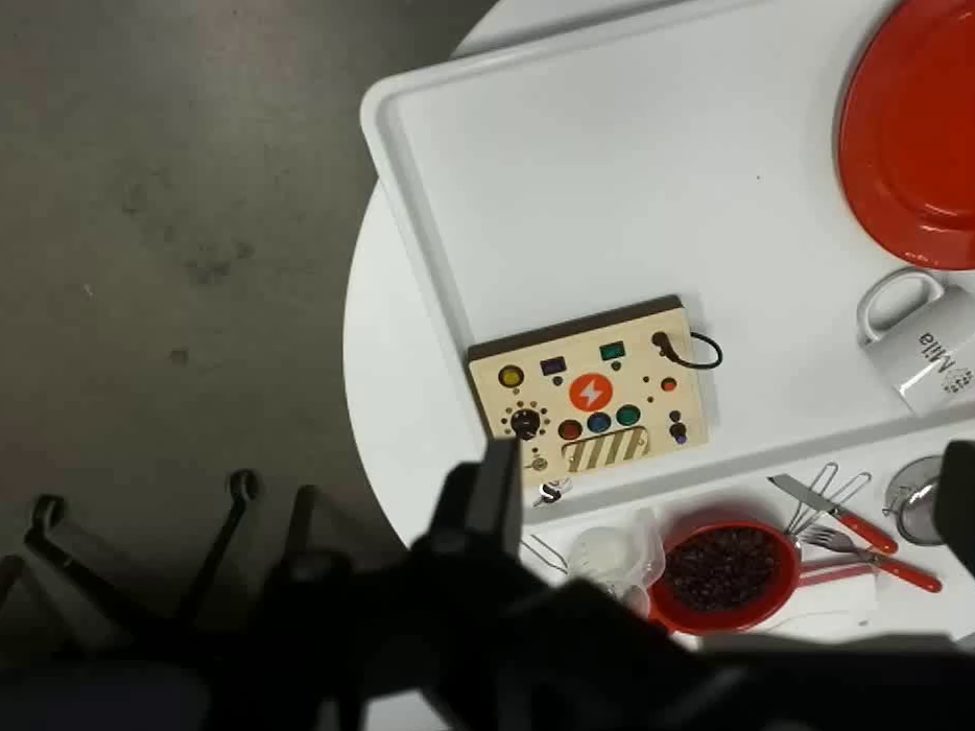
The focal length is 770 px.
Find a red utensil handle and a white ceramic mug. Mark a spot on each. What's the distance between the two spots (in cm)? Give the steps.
Red utensil handle: pixel (853, 520), depth ≈ 83.7 cm
White ceramic mug: pixel (945, 346), depth ≈ 65.0 cm
Offset across the image ≈ 18.3 cm
Depth offset = 83.7 − 65.0 = 18.7 cm
Total distance = √(offset across the image² + depth offset²) = √(18.3² + 18.7²) = 26.2 cm
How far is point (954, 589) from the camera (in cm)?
92.2
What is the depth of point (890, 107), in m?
0.609
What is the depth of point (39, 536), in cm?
165.3
